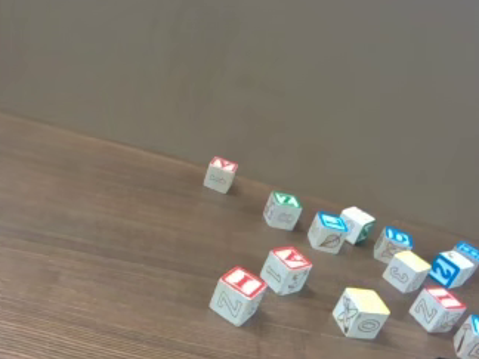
Suppose a coordinate system puts the small wooden cube located at (359, 312) at a lower x than the red-lettered wooden cube located at (241, 287). Toward which image side, left or right, does x increase? Left
In 'from the camera, the red-lettered wooden cube located at (241, 287) is on the ___ of the small wooden cube located at (359, 312)', which option is incorrect, right or left? Right
